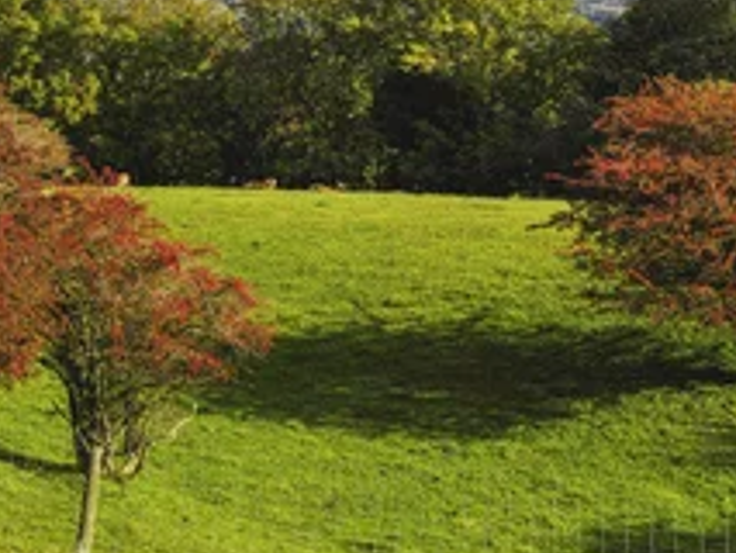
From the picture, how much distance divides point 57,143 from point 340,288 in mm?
12266

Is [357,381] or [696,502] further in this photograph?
[357,381]

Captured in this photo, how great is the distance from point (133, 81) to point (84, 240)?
3966 centimetres

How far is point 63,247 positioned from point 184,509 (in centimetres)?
363

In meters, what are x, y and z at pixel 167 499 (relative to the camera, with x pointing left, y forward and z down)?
(2.48, 18.32, 2.73)

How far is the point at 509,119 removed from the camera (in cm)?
5304

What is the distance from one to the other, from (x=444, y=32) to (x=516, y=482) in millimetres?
35450

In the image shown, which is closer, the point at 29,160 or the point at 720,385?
the point at 29,160

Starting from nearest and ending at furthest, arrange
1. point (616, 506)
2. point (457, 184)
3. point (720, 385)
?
1. point (616, 506)
2. point (720, 385)
3. point (457, 184)

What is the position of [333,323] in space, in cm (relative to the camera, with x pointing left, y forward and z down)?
(68, 2812, 86)

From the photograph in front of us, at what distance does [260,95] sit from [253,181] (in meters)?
3.94

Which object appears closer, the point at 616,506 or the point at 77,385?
the point at 77,385

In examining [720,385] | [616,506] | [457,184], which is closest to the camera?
[616,506]

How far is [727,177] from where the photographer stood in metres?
22.8

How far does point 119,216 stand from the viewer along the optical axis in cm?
1718

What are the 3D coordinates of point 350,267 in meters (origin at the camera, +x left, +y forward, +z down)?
(0.40, 31.72, -0.20)

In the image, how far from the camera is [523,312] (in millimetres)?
28185

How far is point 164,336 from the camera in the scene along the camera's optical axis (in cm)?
1594

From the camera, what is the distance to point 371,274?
102 feet

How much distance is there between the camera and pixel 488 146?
2056 inches

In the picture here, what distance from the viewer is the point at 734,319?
2277 centimetres

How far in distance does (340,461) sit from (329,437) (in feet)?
3.81

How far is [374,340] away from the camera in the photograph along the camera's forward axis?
27.0 meters
